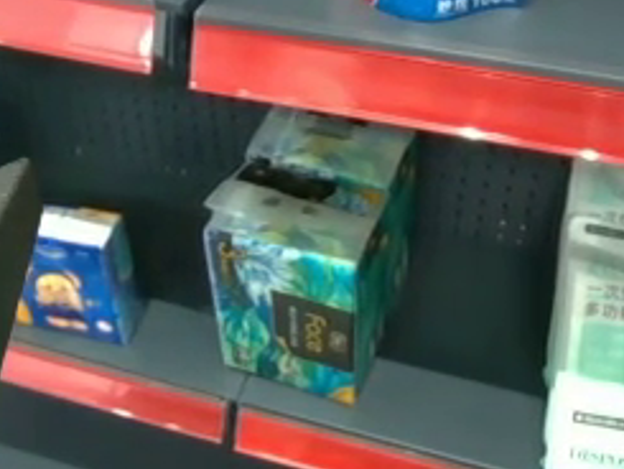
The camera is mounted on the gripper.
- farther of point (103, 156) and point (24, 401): point (24, 401)
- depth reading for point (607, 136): 45.2 cm
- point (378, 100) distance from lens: 47.4 cm
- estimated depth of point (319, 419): 73.3 cm
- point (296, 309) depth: 68.0 cm
